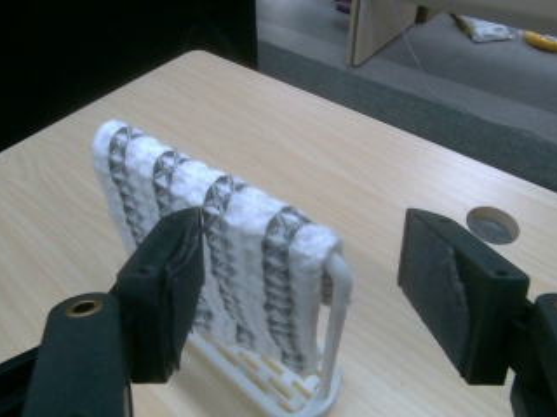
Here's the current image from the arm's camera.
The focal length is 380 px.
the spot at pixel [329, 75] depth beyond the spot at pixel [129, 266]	166 cm
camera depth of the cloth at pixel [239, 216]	16 cm
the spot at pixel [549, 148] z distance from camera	135 cm
